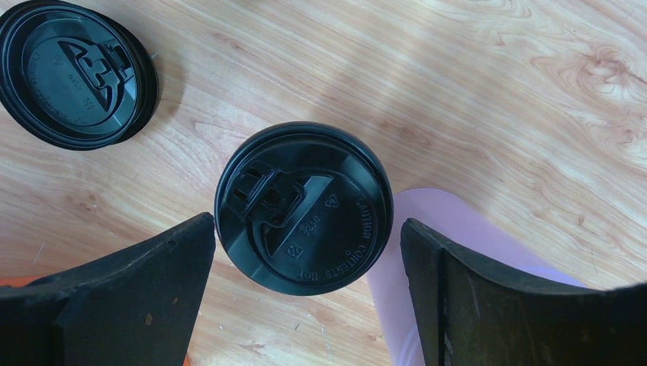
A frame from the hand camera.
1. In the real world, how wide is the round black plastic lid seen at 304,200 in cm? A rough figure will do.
8
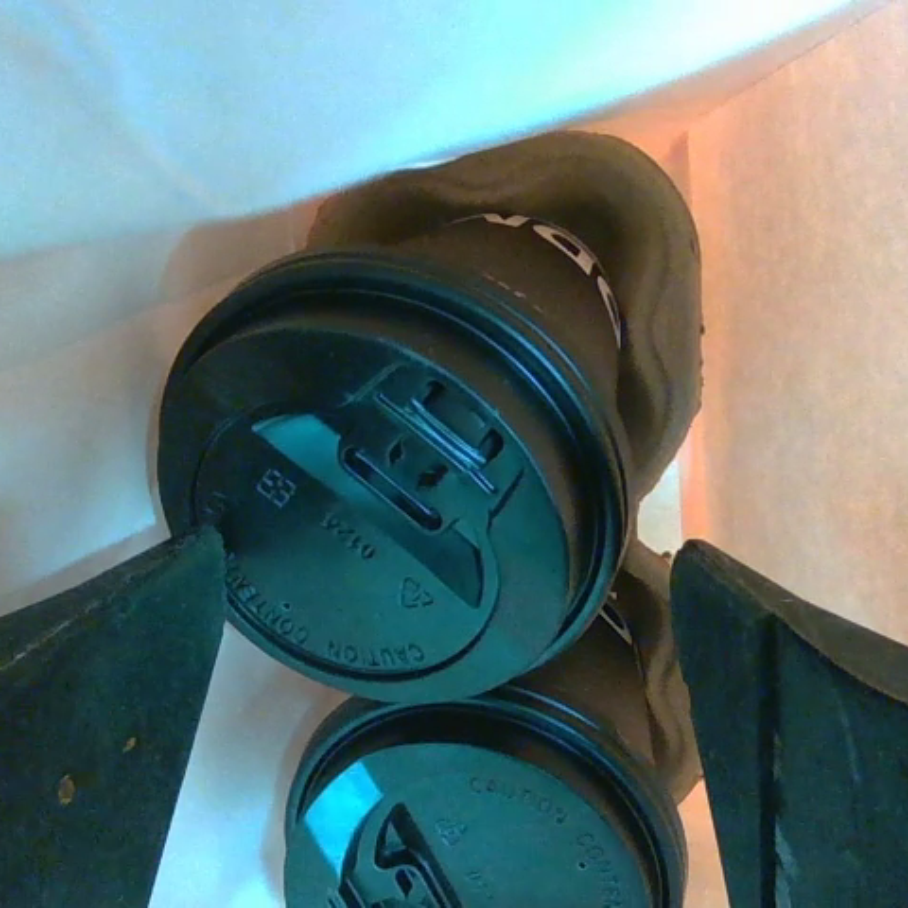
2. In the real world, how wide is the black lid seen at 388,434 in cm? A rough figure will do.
9
